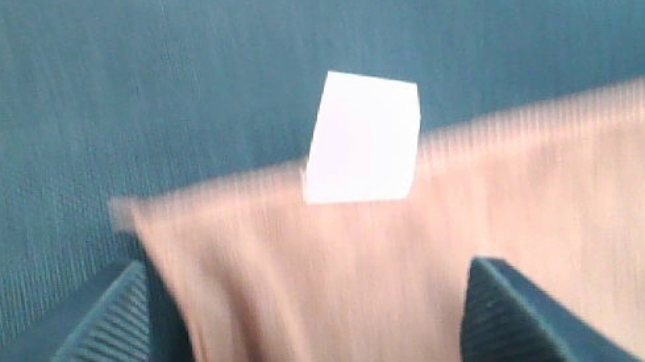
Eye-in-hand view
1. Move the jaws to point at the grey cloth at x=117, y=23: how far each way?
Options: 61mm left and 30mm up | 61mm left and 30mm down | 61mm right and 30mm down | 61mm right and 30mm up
61mm left and 30mm up
